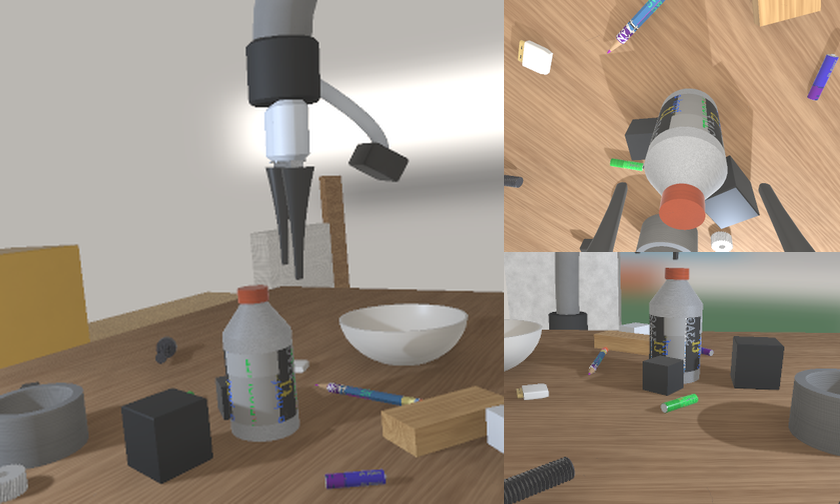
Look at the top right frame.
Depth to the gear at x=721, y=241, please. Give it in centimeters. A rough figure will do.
35 centimeters, roughly.
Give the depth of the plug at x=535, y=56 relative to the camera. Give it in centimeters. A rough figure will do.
Roughly 24 centimeters.
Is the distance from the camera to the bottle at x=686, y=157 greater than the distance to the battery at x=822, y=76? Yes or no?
No
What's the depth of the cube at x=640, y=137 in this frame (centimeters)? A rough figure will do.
Roughly 24 centimeters.
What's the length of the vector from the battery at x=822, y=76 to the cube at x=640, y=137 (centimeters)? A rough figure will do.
Around 19 centimeters.
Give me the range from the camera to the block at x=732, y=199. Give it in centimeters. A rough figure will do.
Around 25 centimeters.
